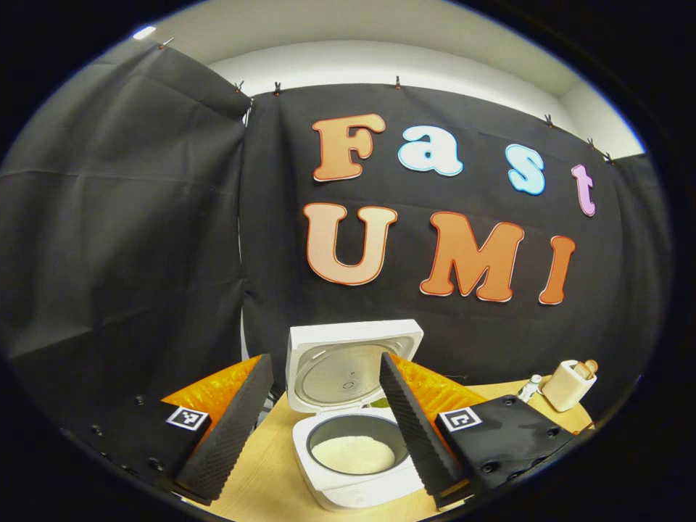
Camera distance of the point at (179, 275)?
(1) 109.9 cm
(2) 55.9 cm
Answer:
(2) 55.9 cm
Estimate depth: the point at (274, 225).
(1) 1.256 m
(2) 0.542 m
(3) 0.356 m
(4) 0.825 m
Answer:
(4) 0.825 m
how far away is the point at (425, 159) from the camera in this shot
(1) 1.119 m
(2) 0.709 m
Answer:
(2) 0.709 m
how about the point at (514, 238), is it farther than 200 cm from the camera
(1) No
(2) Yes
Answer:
(1) No
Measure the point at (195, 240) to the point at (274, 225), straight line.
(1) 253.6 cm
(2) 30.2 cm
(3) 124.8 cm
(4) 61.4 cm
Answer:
(2) 30.2 cm
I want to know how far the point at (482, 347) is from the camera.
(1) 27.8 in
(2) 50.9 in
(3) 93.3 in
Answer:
(1) 27.8 in
